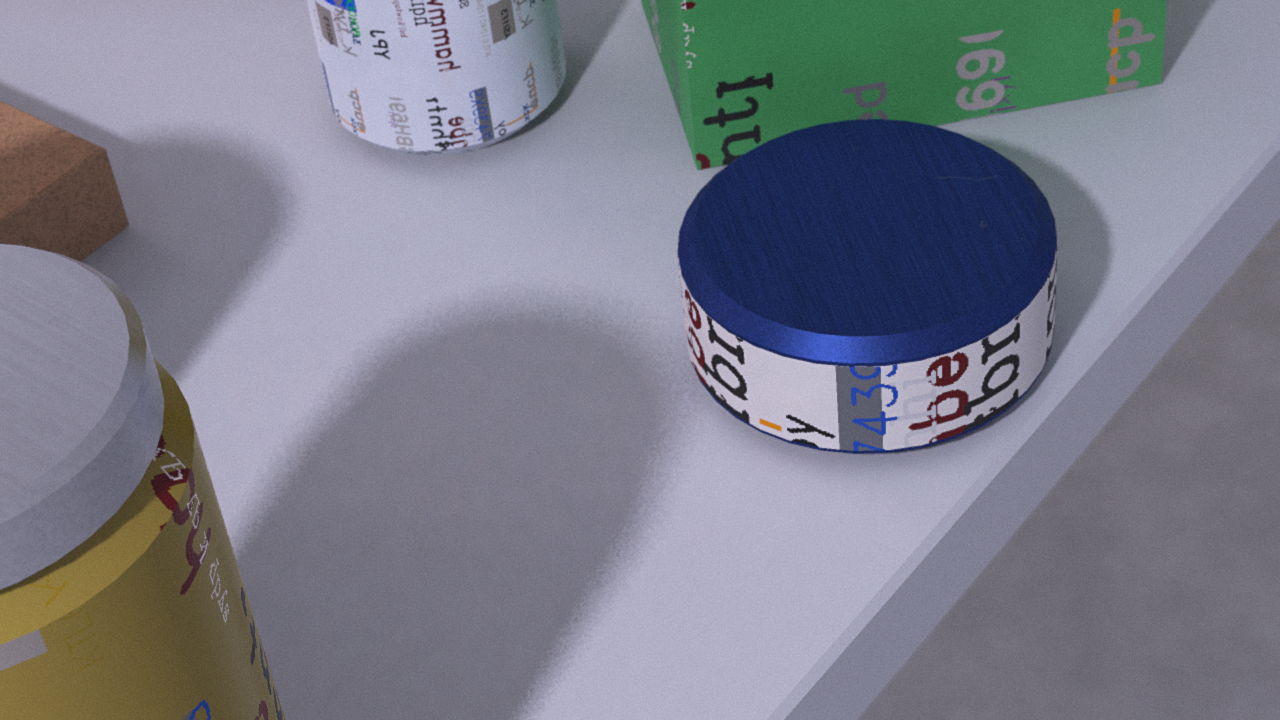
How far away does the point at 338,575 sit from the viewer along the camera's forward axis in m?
0.501

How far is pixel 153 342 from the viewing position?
564 mm

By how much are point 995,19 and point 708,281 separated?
123 mm

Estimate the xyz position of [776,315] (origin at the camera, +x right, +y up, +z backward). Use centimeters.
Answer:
(2.9, 1.0, -49.7)

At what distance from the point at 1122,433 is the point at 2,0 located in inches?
38.68

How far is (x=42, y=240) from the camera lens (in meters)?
0.576

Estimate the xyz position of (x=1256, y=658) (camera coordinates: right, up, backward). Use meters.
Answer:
(0.365, -0.177, -1.367)

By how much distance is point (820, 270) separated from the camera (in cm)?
50.7

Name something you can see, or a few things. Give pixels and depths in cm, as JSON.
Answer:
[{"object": "can", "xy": [868, 285], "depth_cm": 50.2}]

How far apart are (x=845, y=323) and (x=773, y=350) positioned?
0.016 metres

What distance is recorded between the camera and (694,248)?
517mm

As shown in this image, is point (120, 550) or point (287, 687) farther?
point (287, 687)

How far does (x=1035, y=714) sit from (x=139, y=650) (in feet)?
3.530

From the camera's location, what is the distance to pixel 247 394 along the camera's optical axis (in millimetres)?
547

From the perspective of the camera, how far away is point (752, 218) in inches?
20.56

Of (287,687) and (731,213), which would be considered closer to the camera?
(287,687)

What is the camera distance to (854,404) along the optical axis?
49.7cm
